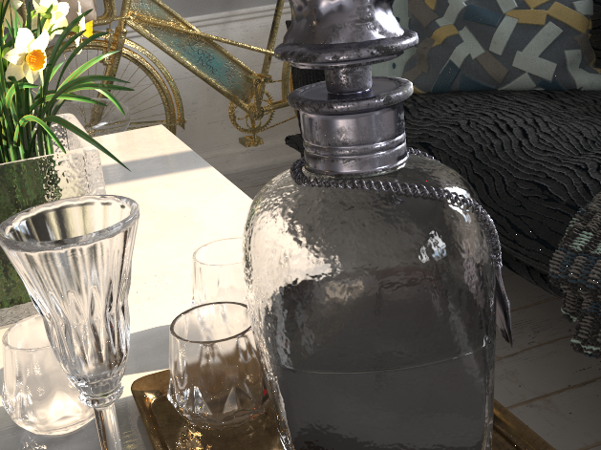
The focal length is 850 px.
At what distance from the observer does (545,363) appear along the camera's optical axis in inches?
66.8

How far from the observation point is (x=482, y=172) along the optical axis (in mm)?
1727

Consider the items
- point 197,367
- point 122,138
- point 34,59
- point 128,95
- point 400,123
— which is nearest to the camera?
point 400,123

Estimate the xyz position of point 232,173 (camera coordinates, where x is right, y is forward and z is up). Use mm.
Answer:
(-255, 3162, 194)

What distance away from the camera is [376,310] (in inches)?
17.5

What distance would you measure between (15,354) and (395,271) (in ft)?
1.15

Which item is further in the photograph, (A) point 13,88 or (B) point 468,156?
(B) point 468,156

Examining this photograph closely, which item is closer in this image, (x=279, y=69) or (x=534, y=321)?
(x=534, y=321)

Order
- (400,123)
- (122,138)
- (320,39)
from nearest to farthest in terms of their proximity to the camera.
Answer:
1. (320,39)
2. (400,123)
3. (122,138)

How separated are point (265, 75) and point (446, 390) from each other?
95.8 inches

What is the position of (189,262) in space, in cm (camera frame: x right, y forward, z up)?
(-13, 101, -4)

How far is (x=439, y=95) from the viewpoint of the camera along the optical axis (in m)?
2.15

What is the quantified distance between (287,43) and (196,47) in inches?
95.2

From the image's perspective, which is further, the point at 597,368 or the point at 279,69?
the point at 279,69

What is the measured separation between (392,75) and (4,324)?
166cm

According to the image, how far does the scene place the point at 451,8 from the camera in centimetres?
213

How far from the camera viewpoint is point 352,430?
18.7 inches

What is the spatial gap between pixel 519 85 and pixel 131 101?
1.45 metres

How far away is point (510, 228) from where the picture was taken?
1582 millimetres

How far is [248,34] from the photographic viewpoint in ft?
10.0

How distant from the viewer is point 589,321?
132 centimetres

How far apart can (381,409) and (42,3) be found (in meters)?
0.70

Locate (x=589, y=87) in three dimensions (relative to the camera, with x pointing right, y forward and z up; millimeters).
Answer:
(684, 2031, 328)
